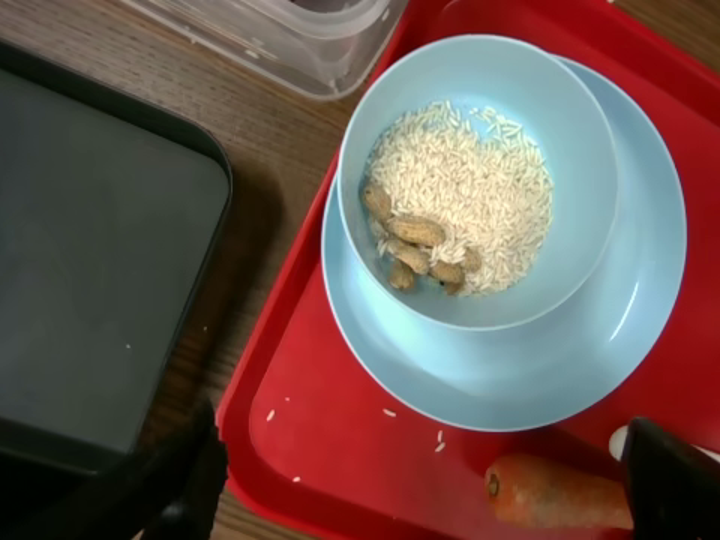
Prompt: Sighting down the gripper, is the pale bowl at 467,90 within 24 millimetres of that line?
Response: No.

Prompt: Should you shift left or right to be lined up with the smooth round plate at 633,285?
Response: Right.

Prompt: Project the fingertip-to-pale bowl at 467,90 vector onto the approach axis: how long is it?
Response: Approximately 178 millimetres.

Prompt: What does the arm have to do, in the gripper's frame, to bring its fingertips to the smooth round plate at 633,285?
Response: Right by 115 millimetres, down by 51 millimetres, forward by 164 millimetres.

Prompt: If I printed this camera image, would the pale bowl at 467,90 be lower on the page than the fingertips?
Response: No.

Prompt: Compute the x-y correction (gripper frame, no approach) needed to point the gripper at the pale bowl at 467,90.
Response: Right by 22 millimetres, up by 47 millimetres.

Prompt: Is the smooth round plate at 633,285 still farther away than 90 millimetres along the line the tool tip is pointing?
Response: Yes.

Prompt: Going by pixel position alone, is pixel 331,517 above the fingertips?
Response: No.

